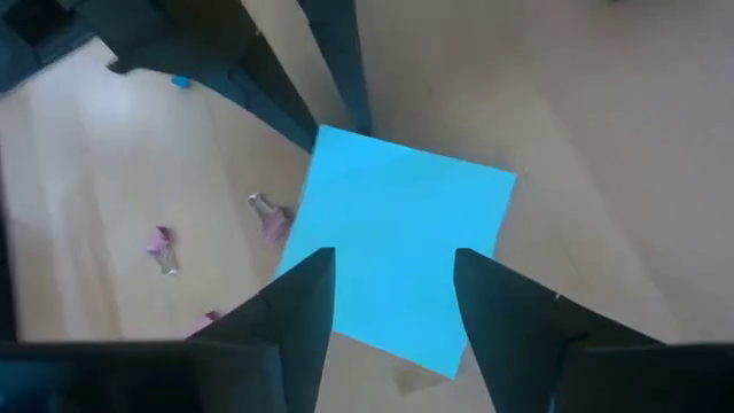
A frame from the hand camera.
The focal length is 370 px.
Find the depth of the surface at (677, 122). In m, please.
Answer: Around 0.116 metres
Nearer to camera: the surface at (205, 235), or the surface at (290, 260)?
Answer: The surface at (290, 260)
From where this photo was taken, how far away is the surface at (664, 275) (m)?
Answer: Around 0.112 metres
